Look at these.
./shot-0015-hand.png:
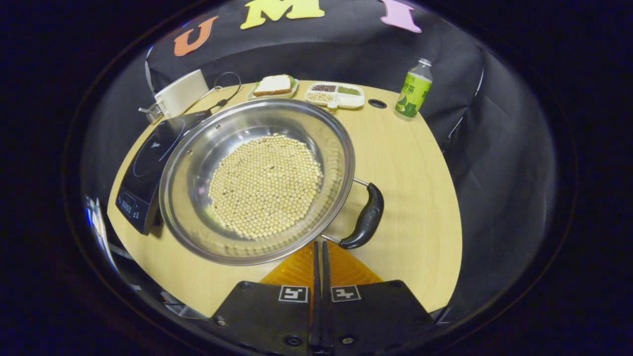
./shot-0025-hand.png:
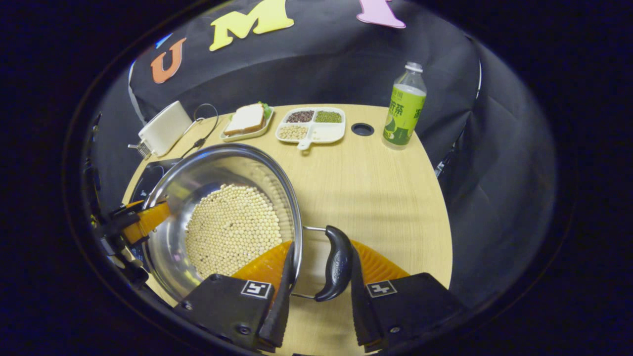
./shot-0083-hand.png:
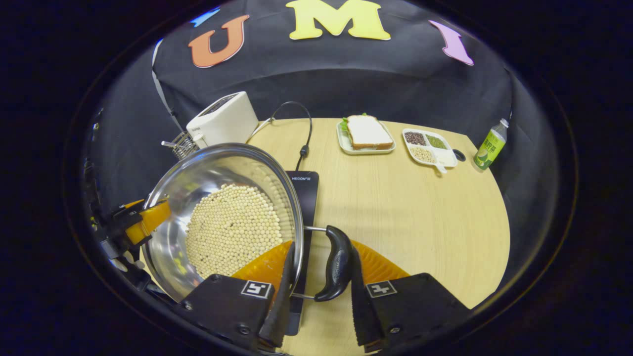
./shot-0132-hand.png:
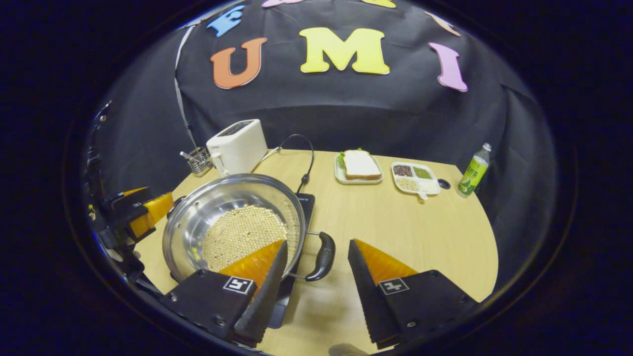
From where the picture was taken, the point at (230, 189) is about 295 mm away.
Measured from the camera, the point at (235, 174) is 292 mm away.
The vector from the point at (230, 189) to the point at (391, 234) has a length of 371 mm.
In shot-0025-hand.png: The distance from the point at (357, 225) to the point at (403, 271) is 142 mm.
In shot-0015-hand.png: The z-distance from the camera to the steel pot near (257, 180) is 217 mm.
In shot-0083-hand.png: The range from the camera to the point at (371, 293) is 57 mm.
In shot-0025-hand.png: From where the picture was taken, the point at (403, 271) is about 76 mm away.
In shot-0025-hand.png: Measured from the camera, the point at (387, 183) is 256 mm away.
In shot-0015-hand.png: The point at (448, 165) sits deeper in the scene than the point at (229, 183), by 451 mm.
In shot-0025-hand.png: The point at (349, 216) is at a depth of 228 mm.
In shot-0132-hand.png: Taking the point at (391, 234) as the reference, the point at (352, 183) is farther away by 141 mm.
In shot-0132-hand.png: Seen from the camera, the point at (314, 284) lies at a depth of 238 mm.
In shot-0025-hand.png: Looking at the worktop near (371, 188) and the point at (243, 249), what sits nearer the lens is the point at (243, 249).
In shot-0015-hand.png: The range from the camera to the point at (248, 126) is 242 mm.
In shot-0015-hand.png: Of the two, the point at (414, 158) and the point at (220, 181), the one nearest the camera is the point at (220, 181).
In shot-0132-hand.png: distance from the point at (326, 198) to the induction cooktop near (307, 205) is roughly 105 mm
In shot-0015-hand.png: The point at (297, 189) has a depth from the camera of 210 mm.
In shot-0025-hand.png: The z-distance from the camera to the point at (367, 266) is 91 mm.
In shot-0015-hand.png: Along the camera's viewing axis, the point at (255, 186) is 213 mm out.
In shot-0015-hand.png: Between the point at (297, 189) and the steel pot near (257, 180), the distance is 61 mm.
